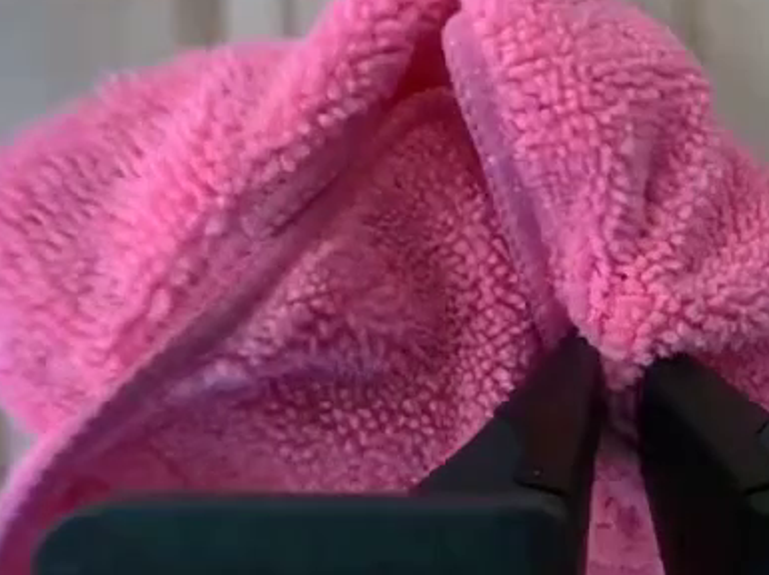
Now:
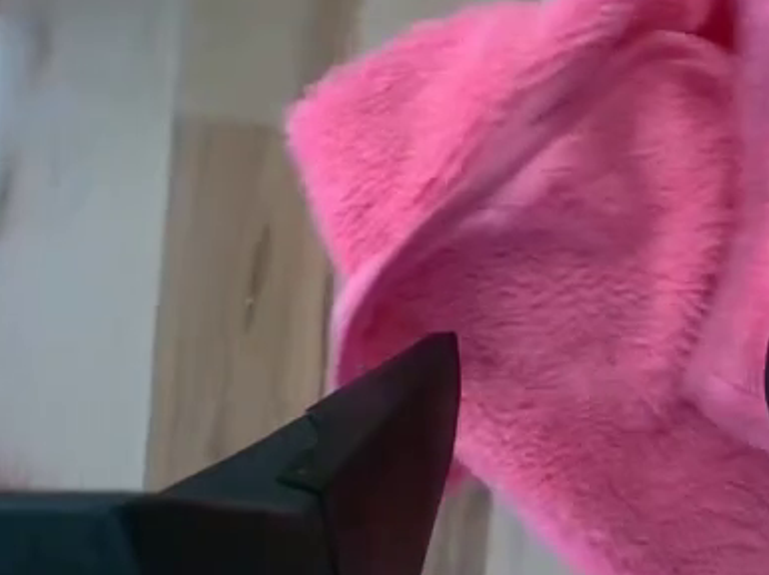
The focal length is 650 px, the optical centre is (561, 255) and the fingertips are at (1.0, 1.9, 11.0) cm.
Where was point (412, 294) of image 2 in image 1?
[125, 466]
